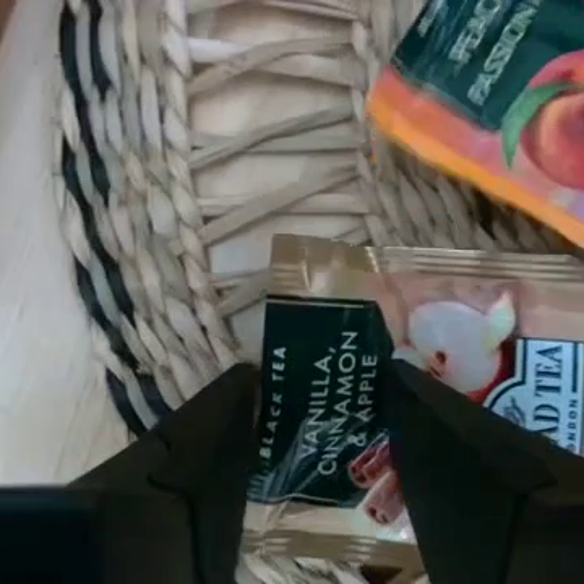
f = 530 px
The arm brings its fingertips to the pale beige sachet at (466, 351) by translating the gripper 23 millimetres right, 15 millimetres up and 14 millimetres back.
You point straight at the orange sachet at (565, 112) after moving 41 millimetres right and 54 millimetres up.
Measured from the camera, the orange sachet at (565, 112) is 92 millimetres away.
